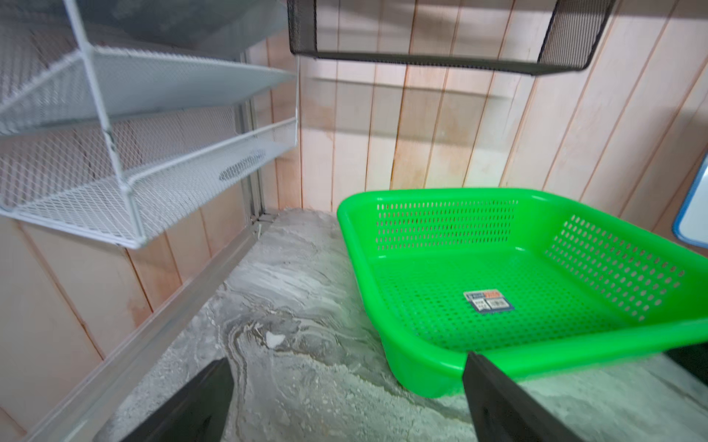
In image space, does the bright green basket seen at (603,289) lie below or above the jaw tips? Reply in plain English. The bright green basket seen at (603,289) appears above the jaw tips in the image.
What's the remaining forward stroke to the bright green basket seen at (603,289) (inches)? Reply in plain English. 7 inches from the fingertips.
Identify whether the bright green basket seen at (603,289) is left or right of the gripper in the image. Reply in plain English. Right, as far as I can tell.
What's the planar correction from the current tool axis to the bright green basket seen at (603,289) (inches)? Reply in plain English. Shift 13 inches to the right and 5 inches down.
